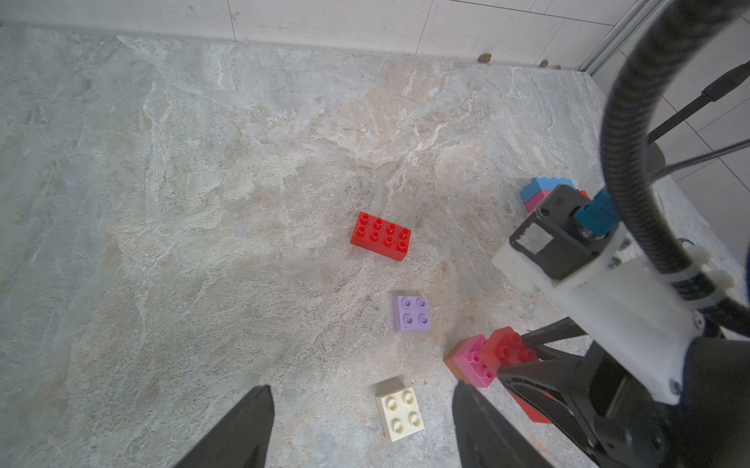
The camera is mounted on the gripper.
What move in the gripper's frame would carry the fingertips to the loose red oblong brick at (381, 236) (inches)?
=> right by 0.7 / down by 1.3 / forward by 7.7
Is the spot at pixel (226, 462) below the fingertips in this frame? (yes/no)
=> yes
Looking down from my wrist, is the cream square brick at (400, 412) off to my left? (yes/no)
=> no
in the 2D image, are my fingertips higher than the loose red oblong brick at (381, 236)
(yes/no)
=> no
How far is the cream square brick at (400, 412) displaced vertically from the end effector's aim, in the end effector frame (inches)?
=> down by 5.2
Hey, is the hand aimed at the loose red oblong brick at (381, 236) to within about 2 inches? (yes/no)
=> yes
